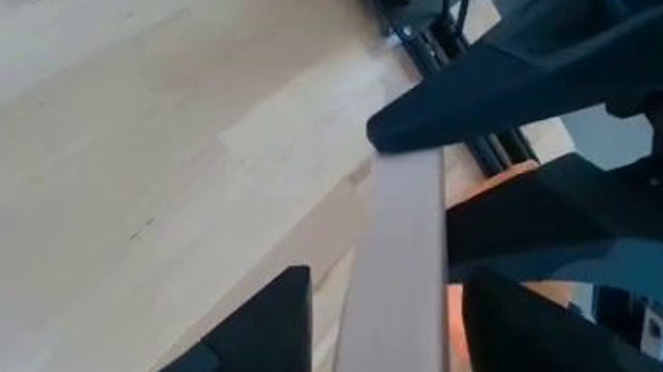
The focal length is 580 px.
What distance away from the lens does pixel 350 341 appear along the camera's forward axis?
81 millimetres

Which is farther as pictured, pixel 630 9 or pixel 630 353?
pixel 630 9

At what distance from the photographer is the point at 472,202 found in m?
0.158

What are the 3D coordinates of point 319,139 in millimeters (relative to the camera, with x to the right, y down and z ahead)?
(-10, -41, 504)

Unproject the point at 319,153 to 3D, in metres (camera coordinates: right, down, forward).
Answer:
(-0.010, -0.028, 0.500)

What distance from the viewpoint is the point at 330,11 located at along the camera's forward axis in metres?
0.548

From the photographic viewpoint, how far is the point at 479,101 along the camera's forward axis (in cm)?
13.1

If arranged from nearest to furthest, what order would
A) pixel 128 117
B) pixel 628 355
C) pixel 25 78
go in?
pixel 628 355, pixel 25 78, pixel 128 117

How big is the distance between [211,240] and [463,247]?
0.302 meters

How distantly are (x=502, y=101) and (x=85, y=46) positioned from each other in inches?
13.44

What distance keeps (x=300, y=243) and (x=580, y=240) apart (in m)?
0.335

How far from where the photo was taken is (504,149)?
644mm

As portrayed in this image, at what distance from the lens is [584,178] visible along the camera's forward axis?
0.167 meters

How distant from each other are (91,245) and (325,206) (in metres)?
0.197

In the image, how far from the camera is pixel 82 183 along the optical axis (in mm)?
371

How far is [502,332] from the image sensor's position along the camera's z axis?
8.6cm

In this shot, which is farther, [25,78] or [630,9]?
[25,78]

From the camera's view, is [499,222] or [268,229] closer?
[499,222]

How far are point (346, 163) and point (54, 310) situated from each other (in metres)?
0.270

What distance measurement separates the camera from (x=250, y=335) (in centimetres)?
7.7

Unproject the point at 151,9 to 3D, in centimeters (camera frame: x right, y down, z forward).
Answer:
(-13.5, -13.2, 43.0)

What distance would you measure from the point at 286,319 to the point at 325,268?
1.294 ft

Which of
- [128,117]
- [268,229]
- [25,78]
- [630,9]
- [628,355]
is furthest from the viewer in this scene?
[268,229]
